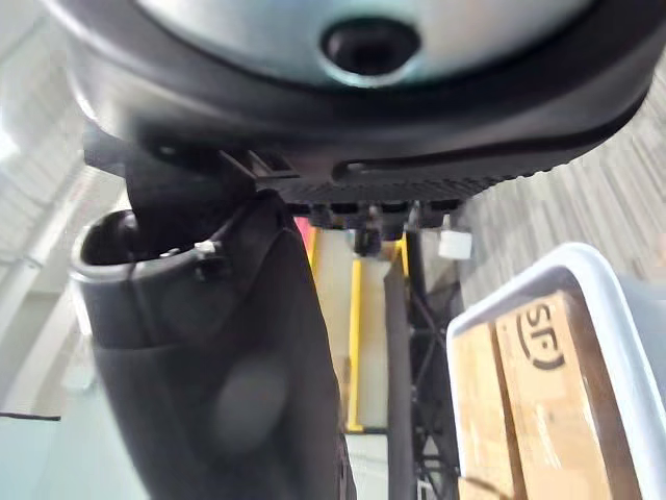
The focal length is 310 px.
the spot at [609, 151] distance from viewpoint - 33.2 inches
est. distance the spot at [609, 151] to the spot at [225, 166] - 43.9 inches
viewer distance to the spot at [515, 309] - 14.8 inches
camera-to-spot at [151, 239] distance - 2.2 inches
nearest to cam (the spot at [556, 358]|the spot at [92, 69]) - The spot at [92, 69]
